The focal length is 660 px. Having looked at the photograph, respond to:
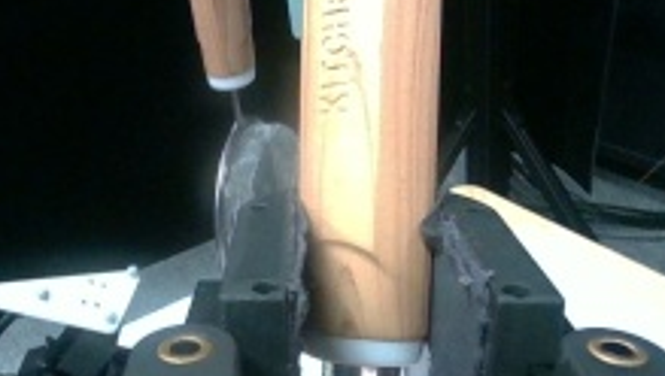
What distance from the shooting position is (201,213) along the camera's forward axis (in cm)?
142.7

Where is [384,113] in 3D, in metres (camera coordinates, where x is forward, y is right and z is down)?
(0.101, 0.008, -0.011)

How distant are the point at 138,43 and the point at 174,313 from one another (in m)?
0.768

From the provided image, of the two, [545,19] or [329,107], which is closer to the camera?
[329,107]

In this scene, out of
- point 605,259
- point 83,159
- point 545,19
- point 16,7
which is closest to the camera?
point 605,259

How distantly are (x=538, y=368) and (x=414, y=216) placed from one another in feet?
0.109

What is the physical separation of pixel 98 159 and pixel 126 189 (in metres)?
0.089

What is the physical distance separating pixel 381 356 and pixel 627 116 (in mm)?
1694

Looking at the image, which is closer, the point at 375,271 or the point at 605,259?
the point at 375,271

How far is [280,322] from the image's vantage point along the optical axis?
0.075 meters

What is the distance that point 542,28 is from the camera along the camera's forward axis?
1515mm

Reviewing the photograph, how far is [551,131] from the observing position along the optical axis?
5.355 feet

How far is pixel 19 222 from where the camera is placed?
121.2 cm

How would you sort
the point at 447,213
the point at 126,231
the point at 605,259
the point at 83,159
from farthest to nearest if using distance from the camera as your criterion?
the point at 126,231, the point at 83,159, the point at 605,259, the point at 447,213

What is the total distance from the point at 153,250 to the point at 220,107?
33.9cm

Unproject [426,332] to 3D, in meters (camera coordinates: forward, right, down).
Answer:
(0.102, 0.014, 0.022)

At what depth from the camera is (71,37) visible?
1120 mm

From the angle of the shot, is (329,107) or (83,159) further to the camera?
(83,159)

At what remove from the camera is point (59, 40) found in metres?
1.111

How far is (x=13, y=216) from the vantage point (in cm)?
119.9

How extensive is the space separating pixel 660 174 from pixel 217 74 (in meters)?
1.663

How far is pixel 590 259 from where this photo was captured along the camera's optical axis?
0.574 m

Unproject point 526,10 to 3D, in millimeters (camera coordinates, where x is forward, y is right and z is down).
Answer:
(1521, 433, -396)
